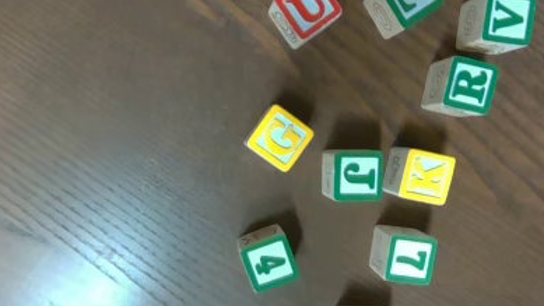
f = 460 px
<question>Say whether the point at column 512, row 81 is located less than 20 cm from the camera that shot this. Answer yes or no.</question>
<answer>no</answer>
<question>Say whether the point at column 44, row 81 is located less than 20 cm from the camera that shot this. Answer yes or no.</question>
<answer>no</answer>
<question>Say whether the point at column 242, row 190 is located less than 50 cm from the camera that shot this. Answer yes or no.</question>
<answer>yes</answer>
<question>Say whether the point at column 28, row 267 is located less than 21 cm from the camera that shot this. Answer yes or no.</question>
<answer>no</answer>
